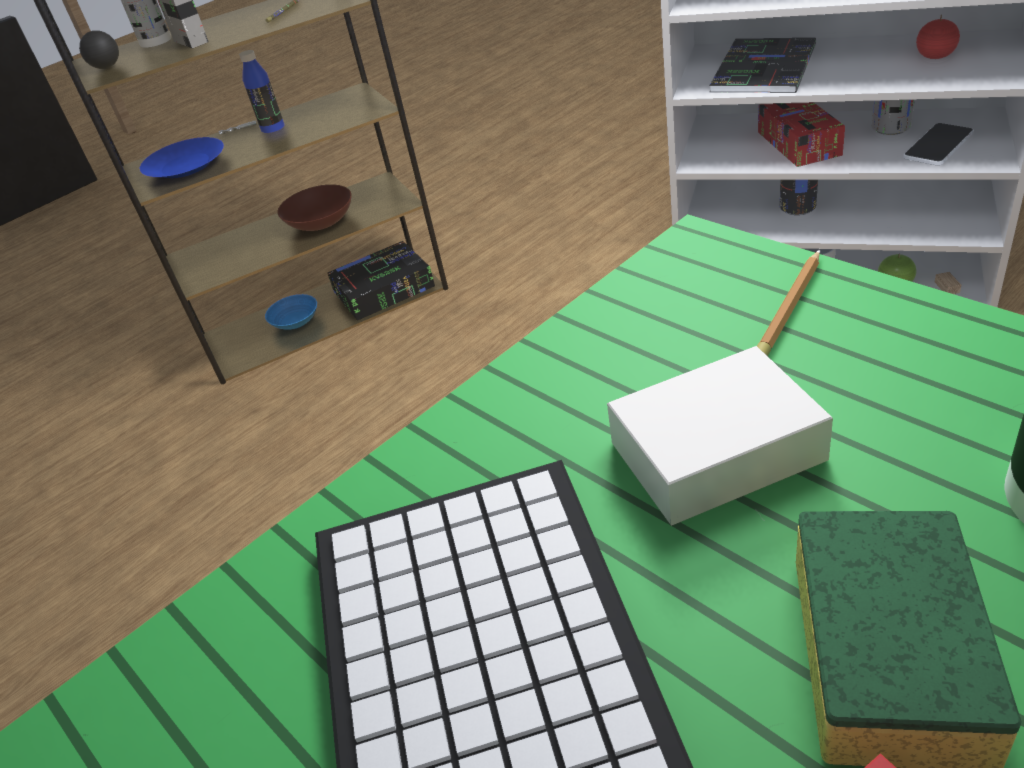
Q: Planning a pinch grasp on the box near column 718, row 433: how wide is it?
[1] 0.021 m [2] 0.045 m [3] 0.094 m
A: 3
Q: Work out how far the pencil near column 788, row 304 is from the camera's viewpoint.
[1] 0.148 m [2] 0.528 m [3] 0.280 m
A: 2
